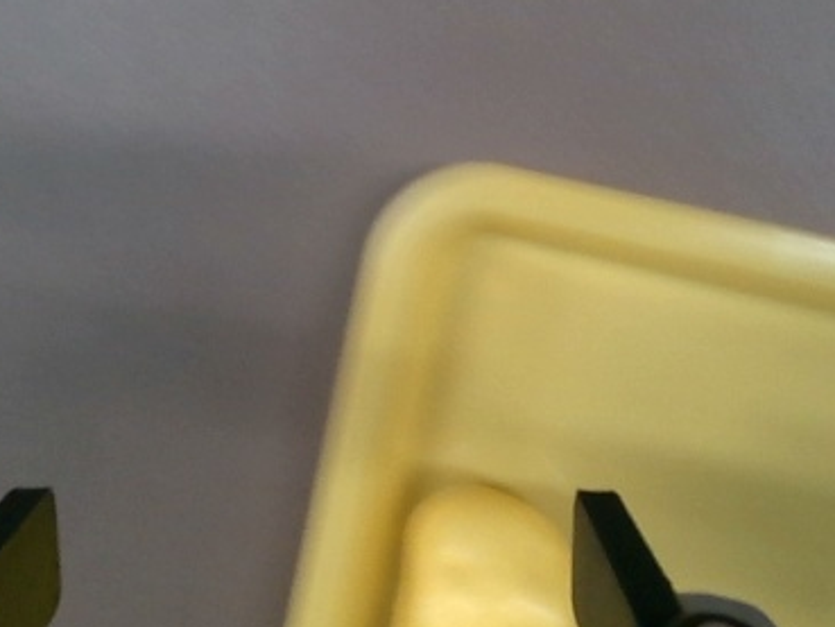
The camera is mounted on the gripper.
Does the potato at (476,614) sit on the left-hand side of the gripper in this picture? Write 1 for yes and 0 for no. 0
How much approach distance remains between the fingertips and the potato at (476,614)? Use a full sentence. Moving straight along its axis, the tool tip reaches the level of the potato at (476,614) after 8.8 centimeters.
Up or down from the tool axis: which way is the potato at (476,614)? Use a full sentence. In the gripper's frame, the vertical direction toward the potato at (476,614) is down.
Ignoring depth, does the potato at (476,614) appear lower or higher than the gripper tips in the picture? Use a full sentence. The potato at (476,614) is lower in the picture.
